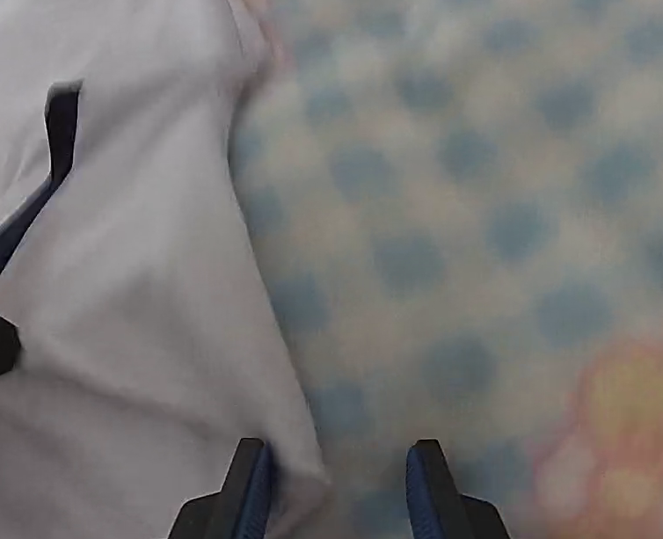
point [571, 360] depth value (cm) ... 10.0
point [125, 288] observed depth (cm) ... 13.3
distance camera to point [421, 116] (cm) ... 14.1
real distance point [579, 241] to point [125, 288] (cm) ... 11.1
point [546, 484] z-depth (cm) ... 9.4
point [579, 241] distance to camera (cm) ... 11.0
